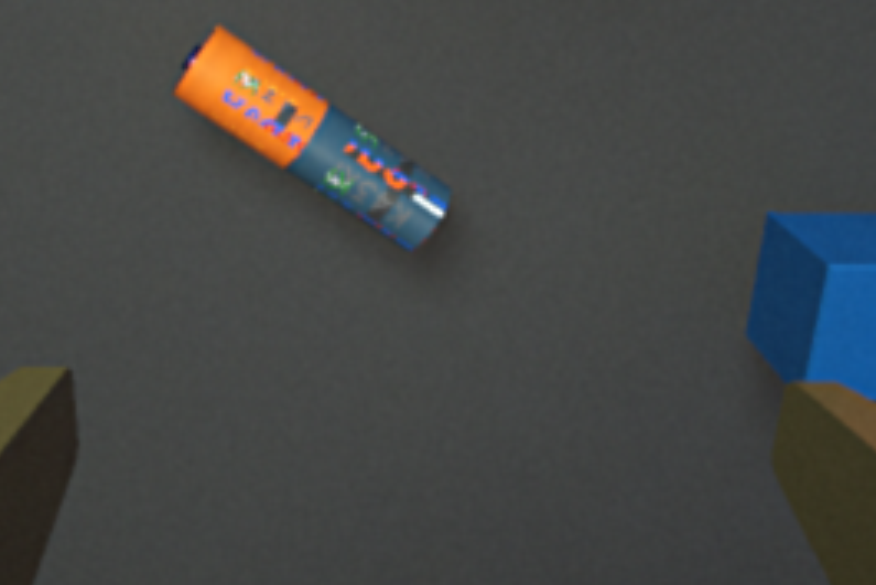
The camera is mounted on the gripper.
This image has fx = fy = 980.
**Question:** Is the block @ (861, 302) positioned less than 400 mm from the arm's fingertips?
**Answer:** Yes.

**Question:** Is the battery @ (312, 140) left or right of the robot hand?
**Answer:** Left.

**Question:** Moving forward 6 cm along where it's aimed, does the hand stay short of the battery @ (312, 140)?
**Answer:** Yes.

